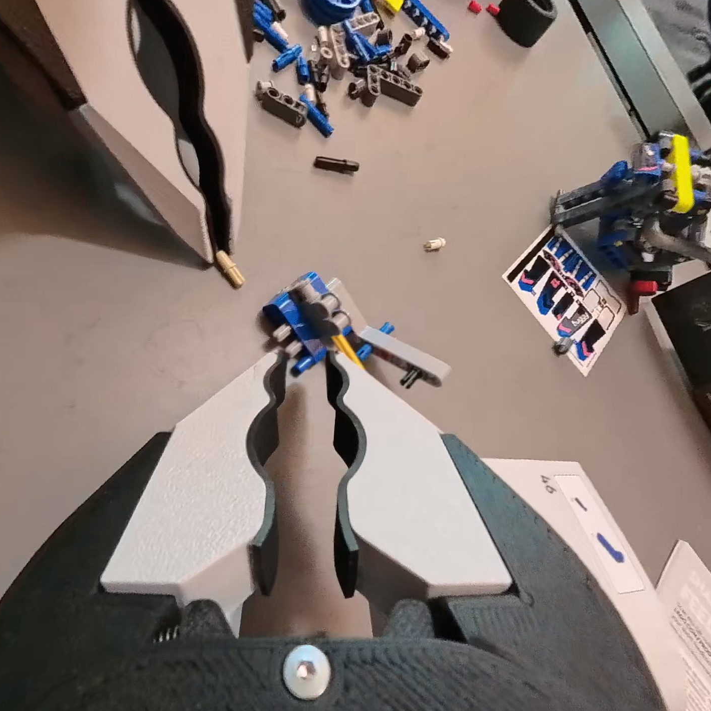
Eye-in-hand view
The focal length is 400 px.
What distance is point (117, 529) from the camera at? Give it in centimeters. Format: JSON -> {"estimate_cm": 6.4}
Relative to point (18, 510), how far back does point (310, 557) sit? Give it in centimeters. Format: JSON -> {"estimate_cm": 3.8}
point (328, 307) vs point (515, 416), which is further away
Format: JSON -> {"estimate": "point (515, 416)"}
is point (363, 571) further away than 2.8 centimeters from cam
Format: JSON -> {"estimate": true}
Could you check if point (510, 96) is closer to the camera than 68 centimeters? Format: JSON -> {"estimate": true}
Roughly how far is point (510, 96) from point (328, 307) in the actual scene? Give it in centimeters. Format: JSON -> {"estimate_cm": 28.4}
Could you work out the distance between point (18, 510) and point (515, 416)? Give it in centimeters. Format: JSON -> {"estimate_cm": 21.7}
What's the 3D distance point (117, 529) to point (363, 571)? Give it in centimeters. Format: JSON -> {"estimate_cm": 4.4}
